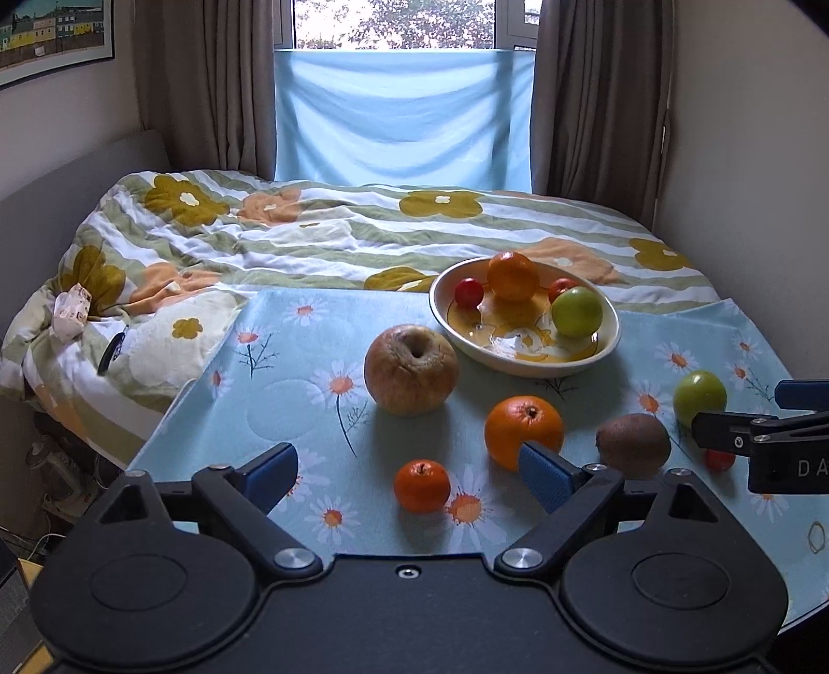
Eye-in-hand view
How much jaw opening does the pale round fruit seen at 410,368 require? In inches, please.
~2.8 in
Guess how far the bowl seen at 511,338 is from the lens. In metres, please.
~0.377 m
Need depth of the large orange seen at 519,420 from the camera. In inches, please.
~9.9 in
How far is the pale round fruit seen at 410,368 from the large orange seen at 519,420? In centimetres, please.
~8.4 cm
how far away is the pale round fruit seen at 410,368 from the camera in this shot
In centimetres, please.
~27.2 cm
